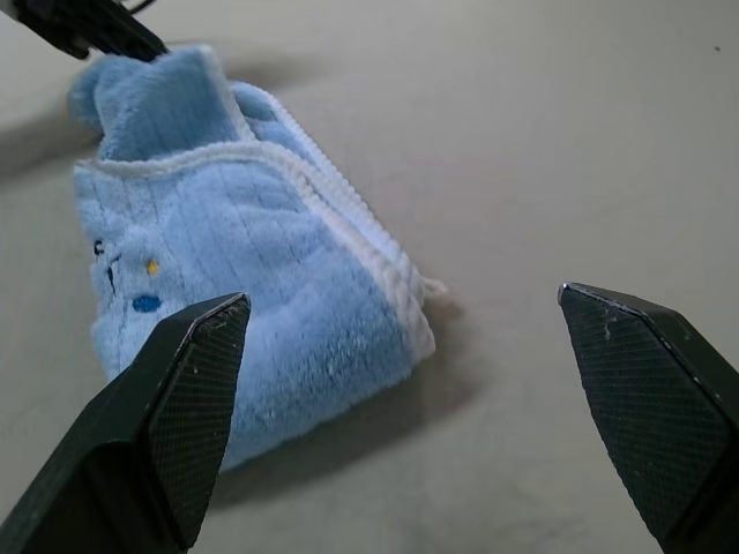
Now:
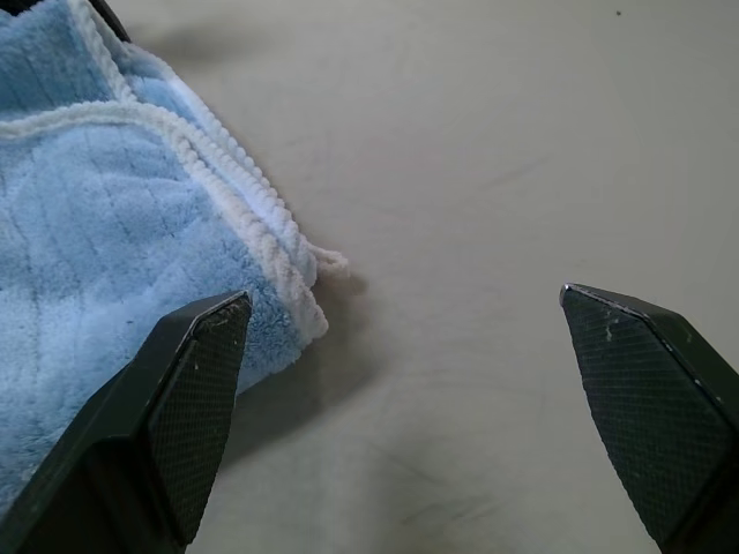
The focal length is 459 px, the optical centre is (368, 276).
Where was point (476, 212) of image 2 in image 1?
[569, 249]
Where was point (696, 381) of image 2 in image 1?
on the gripper
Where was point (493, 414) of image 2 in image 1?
[584, 443]
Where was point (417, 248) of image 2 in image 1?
[512, 281]
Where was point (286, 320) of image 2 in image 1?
[404, 340]
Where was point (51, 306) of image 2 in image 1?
hidden
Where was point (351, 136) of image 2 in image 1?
[449, 171]
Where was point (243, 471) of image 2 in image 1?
[353, 470]
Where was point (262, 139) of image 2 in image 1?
[367, 171]
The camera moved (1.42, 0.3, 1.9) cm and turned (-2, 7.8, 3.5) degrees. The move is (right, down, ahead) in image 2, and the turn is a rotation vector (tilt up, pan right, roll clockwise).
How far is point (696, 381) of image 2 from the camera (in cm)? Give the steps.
Same point in image 1: it moves with the camera, so can't triangulate
Estimated depth ~ 6.2 cm
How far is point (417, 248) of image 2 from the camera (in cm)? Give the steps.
Same point in image 1: (512, 281)
Lens distortion: small
Corrected for the turn = (512, 281) rotated by (2, -7.8, -3.5) degrees = (445, 258)
Parallax in x = 445 - 417 = 28 px
Pixels from centre = 445 - 368 = 77 px
Depth = (focal length * move right - pixels from centre * move ahead) / parallax = (459 * 1.42 - 77 * 1.9) / 28 = (651.78 - 146.3) / 28 = 505.48 / 28 = 18.1 cm
